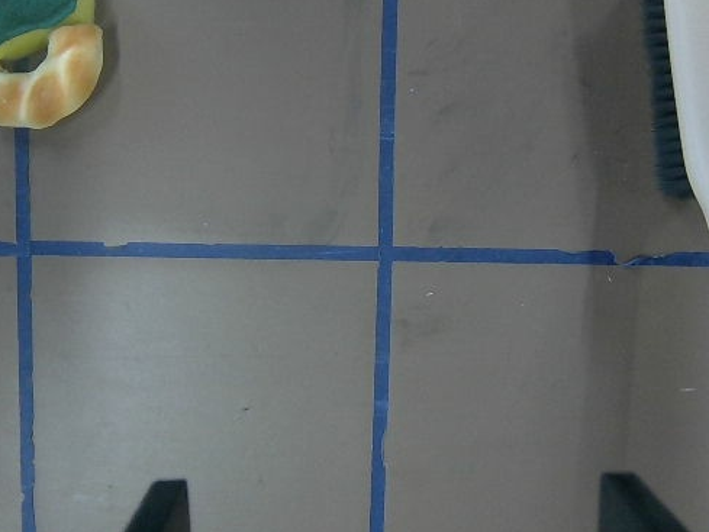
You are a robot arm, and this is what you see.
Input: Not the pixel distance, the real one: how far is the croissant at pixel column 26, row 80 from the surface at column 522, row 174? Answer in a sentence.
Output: The vector from the croissant at pixel column 26, row 80 to the surface at column 522, row 174 has a length of 13 inches.
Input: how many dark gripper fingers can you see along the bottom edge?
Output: there are two gripper fingers.
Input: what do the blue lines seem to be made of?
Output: strips of blue tape
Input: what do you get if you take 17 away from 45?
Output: you get 28
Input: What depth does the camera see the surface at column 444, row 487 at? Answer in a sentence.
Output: Along the camera's viewing axis, the surface at column 444, row 487 is 19 inches out.
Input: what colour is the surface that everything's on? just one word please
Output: grey
